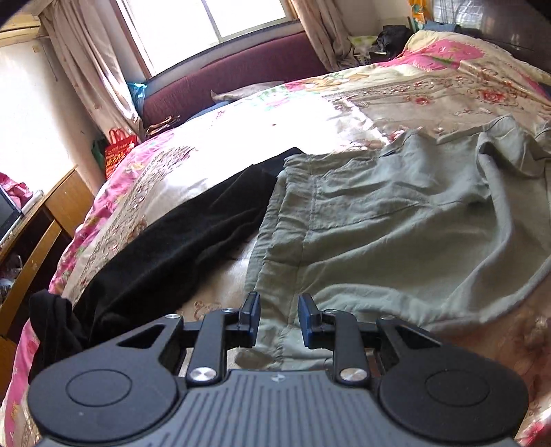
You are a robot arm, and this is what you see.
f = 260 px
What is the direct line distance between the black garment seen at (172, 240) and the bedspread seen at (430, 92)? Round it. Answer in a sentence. The distance from the black garment seen at (172, 240) to the bedspread seen at (430, 92) is 0.78 m.
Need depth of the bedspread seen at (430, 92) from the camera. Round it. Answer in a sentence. The distance from the camera to the bedspread seen at (430, 92) is 0.57 m.
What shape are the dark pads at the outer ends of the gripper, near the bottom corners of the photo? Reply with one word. Round
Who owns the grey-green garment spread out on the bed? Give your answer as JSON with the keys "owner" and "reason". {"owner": null, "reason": "The photo doesn't show who the garment belongs to."}
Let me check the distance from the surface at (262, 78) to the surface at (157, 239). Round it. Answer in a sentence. In the real scene, the surface at (262, 78) and the surface at (157, 239) are separated by 1.93 m, point to point.
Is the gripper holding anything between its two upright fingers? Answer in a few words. No, nothing is held
